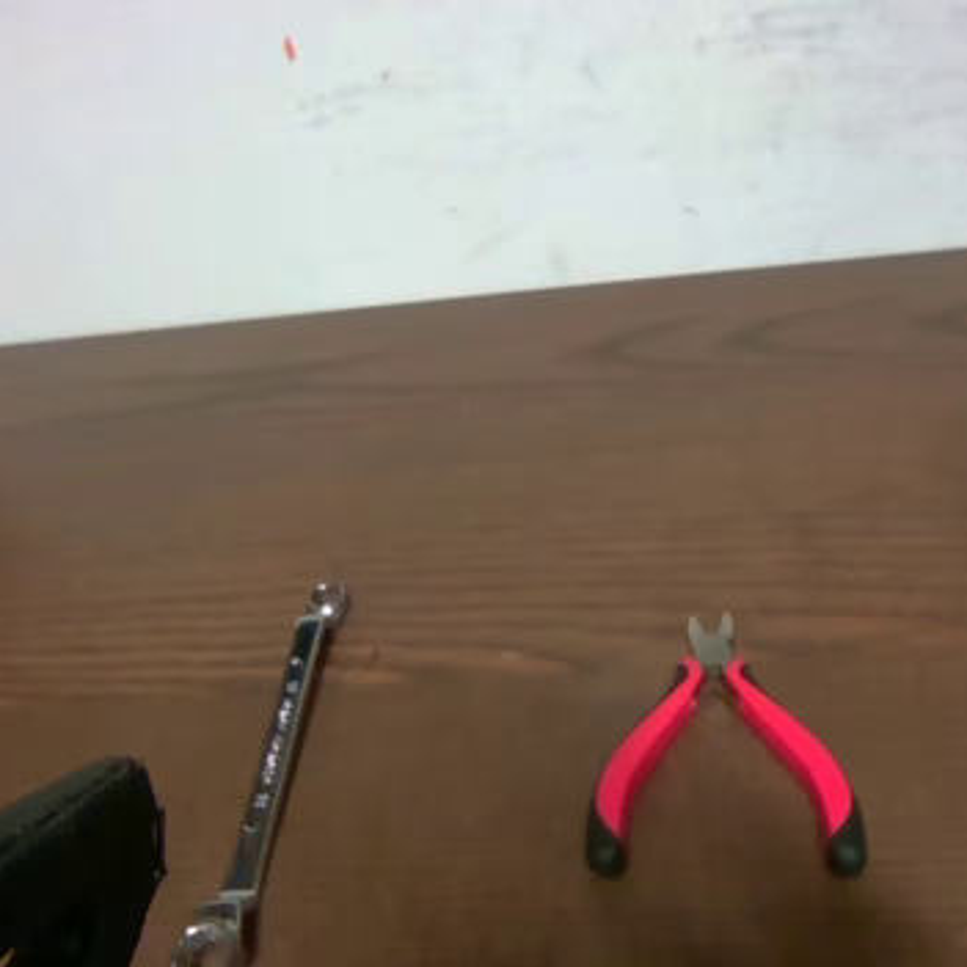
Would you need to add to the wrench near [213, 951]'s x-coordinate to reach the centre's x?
yes
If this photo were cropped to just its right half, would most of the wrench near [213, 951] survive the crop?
no
